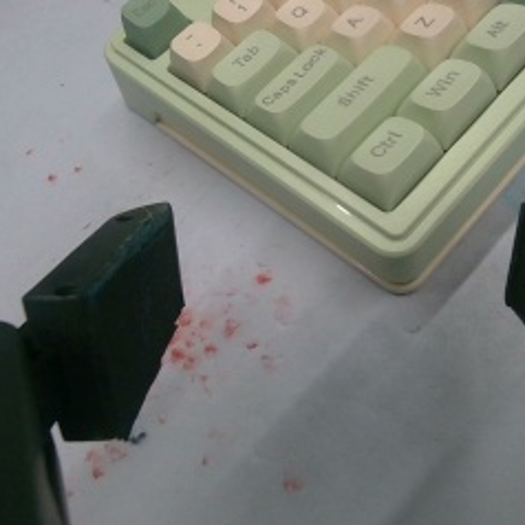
> Assuming x increases rightward, does the ctrl key near [393, 159] have a smaller x-coordinate than the image's centre pixel?
no
> To tow the keyboard near [369, 109] further from the centre of the photo, which side of it should the rope be tied to, left or right?
right
